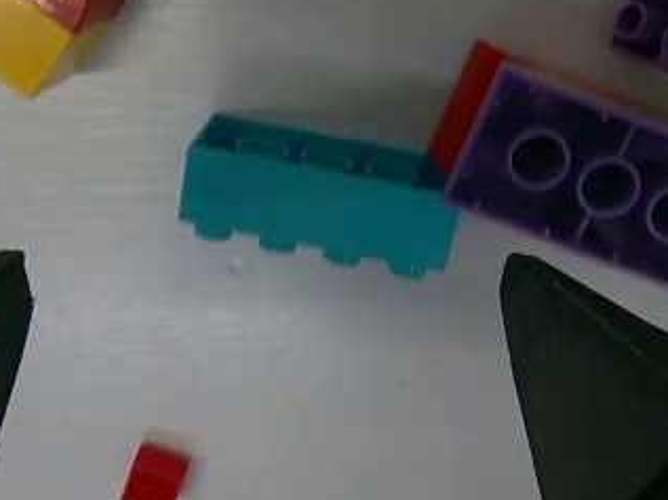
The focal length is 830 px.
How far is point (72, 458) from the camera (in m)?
0.252
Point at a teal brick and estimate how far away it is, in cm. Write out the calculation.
Position in the image: (291, 188)
Endpoints: (186, 171), (455, 222)
Size in pixels = √((455 - 186)² + (222 - 171)²) = 274 px
True size ≈ 6.2 cm
Depth = focal length × true size / size in pixels = 830 × 6.2 / 274 = 18.8 cm
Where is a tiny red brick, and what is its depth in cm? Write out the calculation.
Position in the image: (156, 479)
Endpoints: (132, 472), (181, 490)
Size in pixels = √((181 - 132)² + (490 - 472)²) = 52 px
True size ≈ 1.5 cm
Depth = focal length × true size / size in pixels = 830 × 1.5 / 52 = 23.9 cm
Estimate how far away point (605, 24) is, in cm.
20.2
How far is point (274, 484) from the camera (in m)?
0.249
